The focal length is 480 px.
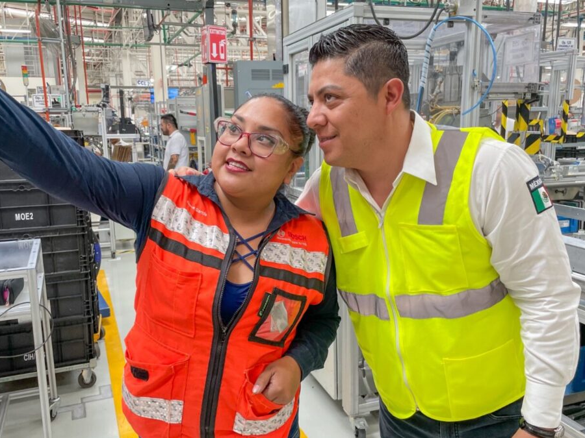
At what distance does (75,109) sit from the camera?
6.36 metres

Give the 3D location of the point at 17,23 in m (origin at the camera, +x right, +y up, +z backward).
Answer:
(-8.38, 5.99, -14.39)

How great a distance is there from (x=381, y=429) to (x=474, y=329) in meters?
0.55

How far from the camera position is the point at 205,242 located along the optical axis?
1.13 metres

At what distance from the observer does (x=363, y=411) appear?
106 inches

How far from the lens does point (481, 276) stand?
3.79 feet

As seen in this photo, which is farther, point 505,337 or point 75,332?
point 75,332

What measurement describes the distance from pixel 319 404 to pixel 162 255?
2218 millimetres

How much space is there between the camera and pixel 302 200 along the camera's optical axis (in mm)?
1555

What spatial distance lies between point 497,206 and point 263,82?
14.1 ft

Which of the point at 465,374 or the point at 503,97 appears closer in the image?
the point at 465,374

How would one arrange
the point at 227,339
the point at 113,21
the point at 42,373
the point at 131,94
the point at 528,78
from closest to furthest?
1. the point at 227,339
2. the point at 42,373
3. the point at 528,78
4. the point at 113,21
5. the point at 131,94

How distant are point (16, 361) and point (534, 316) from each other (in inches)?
122

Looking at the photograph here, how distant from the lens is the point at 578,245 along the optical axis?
7.49ft

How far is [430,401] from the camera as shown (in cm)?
122

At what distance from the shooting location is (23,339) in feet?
9.90

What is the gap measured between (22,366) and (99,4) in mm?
4865

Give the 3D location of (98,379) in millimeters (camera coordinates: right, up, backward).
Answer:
(-1369, -1137, -3335)

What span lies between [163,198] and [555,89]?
5444 mm

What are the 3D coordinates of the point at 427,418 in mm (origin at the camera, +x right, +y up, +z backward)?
(355, -526, -1257)

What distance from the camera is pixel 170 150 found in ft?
22.7

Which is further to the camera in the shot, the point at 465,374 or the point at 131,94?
the point at 131,94

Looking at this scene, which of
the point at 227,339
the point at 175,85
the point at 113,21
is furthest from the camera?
the point at 175,85
